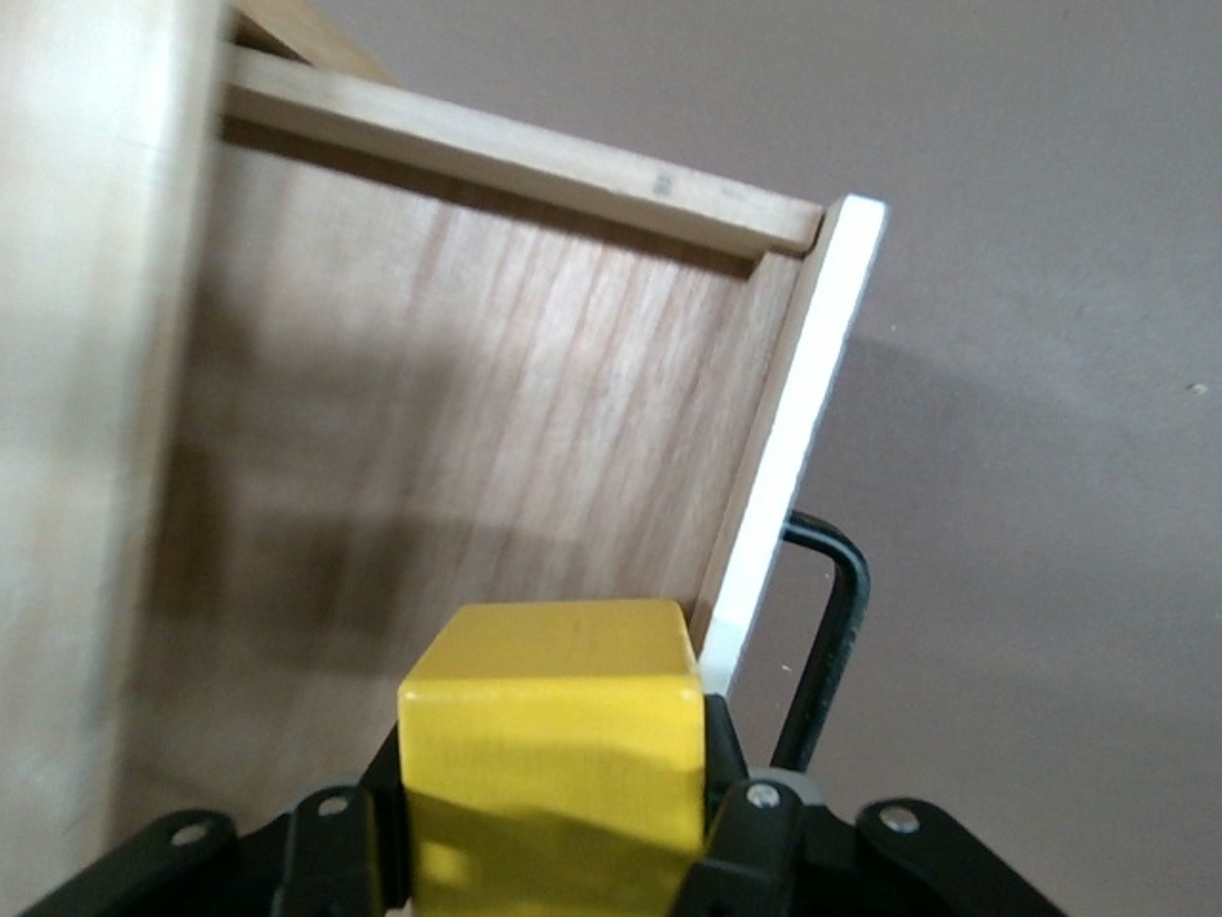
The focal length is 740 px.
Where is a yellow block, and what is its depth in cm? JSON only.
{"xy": [554, 717], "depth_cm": 12.1}
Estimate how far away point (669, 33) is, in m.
0.315
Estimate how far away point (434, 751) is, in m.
0.122
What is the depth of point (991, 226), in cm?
31.1
